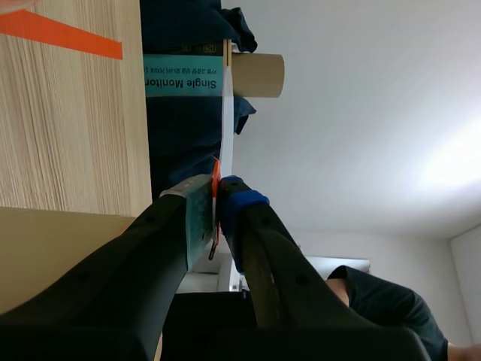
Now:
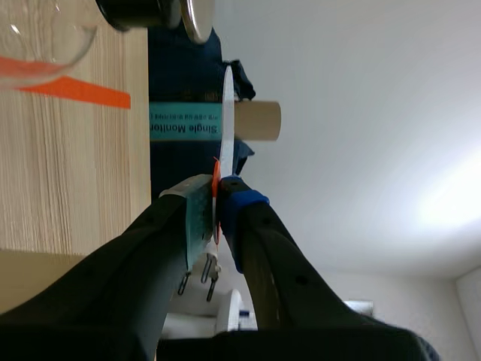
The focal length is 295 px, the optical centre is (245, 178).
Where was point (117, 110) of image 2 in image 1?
[108, 60]
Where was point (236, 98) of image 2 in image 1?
[236, 51]
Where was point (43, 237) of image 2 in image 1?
[35, 196]
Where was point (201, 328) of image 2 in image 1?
[204, 284]
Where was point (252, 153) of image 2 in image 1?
[254, 111]
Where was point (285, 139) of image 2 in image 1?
[288, 98]
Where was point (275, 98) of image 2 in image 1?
[278, 51]
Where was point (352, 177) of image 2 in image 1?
[354, 138]
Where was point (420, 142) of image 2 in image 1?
[427, 101]
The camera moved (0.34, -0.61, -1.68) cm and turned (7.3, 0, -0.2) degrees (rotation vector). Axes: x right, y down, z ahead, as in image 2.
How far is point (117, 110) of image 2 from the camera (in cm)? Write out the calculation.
Match in image 1: (108, 60)
Lens distortion: small
With the camera's turn undone = (108, 60) rotated by (-7.3, 0, 0.2) degrees = (114, 101)
Shift in y = 101 - 110 = -9 px, too small to triangulate
Estimated depth ~ 35.3 cm
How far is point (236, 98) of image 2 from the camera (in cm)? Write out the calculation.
Match in image 1: (236, 51)
Lens distortion: small
With the camera's turn undone = (236, 51) rotated by (-7.3, 0, 0.2) degrees = (237, 93)
Shift in y = 93 - 98 = -5 px, too small to triangulate
Estimated depth ~ 57.4 cm
